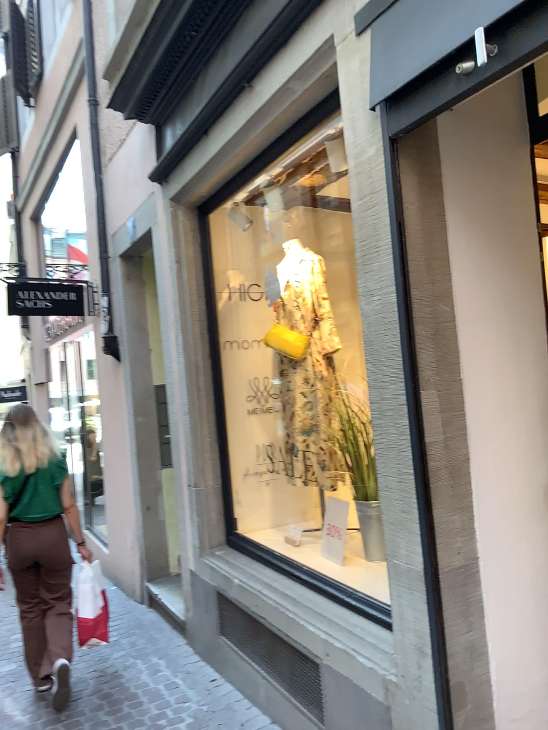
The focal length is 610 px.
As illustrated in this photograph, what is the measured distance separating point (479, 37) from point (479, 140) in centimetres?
58

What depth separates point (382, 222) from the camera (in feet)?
6.03

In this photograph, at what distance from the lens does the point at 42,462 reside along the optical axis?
3.38 m

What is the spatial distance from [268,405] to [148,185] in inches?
64.3

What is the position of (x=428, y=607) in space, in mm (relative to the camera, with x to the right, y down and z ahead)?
(451, 722, 1796)

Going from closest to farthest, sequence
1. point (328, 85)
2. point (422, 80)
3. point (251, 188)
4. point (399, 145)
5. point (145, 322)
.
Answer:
point (422, 80)
point (399, 145)
point (328, 85)
point (251, 188)
point (145, 322)

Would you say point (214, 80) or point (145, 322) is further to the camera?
point (145, 322)

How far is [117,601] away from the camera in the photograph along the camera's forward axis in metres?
4.76

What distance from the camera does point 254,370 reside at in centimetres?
378

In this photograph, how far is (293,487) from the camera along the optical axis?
379cm

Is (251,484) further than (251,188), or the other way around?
(251,484)

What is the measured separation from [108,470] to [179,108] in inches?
114

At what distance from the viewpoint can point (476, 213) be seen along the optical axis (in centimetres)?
195

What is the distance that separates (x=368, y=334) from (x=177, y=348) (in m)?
1.87

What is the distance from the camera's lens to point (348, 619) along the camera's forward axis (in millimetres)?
2307

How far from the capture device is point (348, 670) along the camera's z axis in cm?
216

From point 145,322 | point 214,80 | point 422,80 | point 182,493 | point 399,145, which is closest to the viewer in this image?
point 422,80

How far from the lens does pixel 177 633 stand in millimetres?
3998

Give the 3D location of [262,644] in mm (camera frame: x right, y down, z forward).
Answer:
(-59, 1338, 2891)

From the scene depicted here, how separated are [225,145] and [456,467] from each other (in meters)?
1.82

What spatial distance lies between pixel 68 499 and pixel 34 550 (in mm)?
318

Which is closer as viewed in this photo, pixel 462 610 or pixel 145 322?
pixel 462 610

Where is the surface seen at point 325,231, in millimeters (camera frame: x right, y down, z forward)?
(364, -957, 4414)
